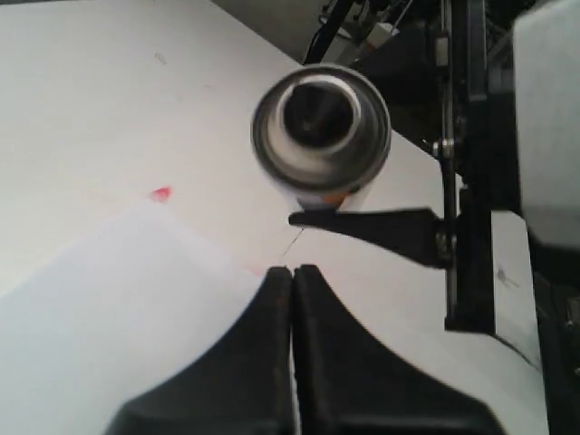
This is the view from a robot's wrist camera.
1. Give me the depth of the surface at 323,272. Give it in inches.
Around 17.0in.
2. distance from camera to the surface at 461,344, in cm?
Around 45.1cm.
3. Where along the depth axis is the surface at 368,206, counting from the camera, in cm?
Around 56.1cm.
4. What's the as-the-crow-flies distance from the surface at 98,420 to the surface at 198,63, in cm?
Around 49.0cm.
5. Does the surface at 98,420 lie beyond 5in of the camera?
Yes.
